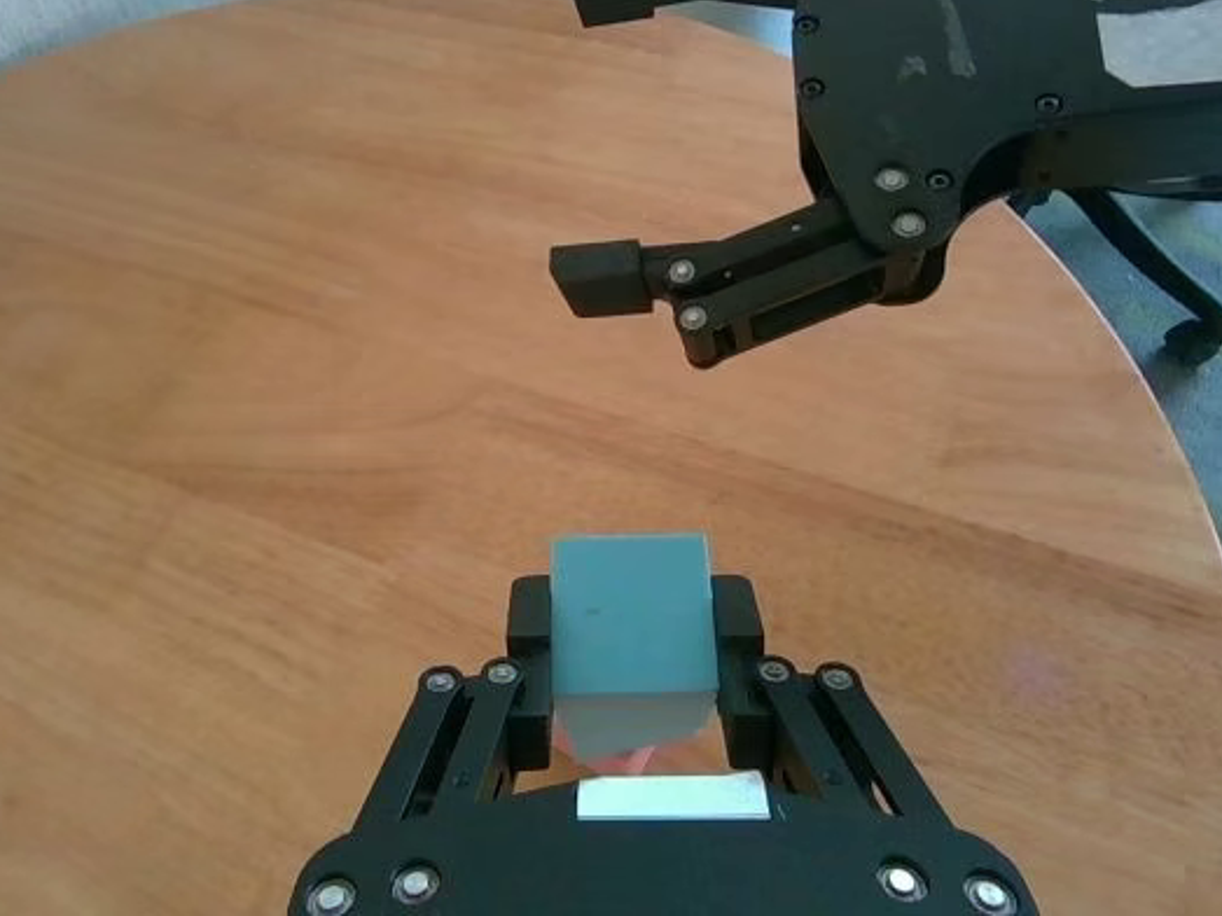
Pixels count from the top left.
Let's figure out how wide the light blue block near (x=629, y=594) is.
That'd be about 2.8 centimeters.

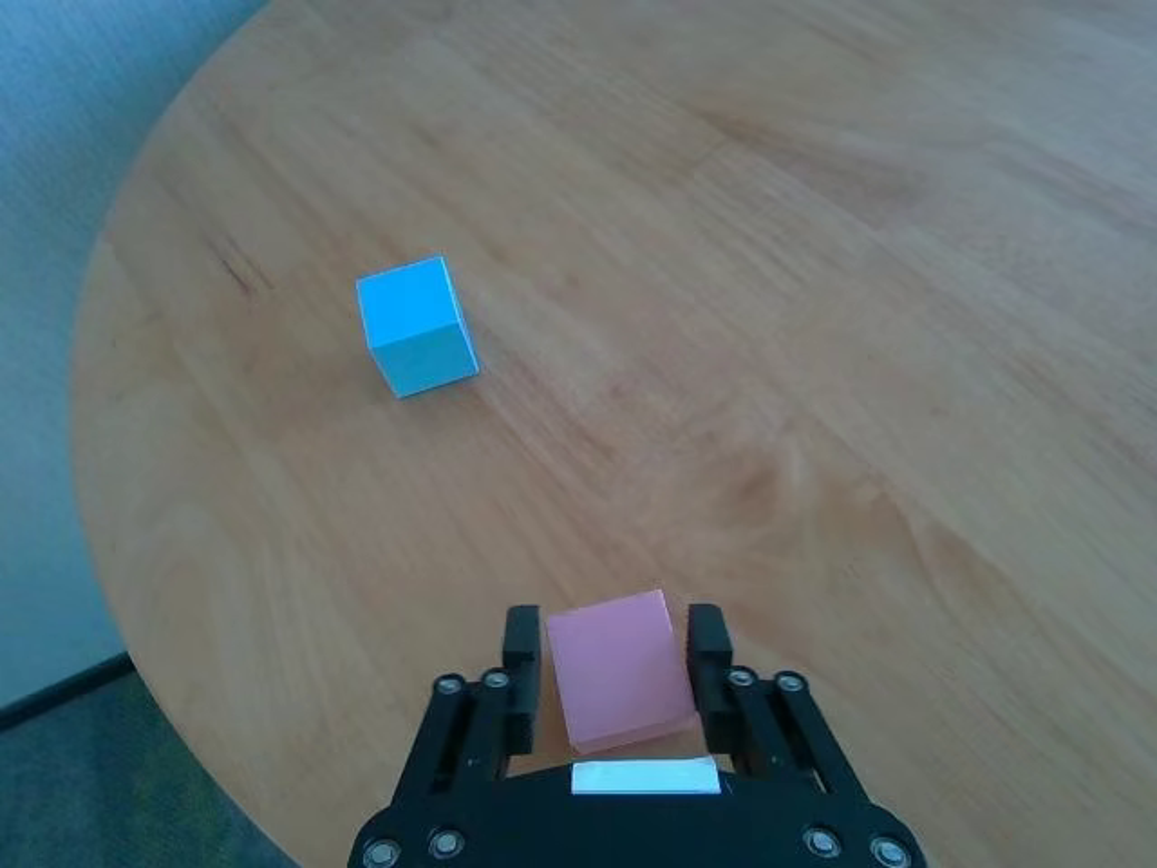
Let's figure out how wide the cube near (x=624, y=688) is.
That'd be about 3.0 centimeters.

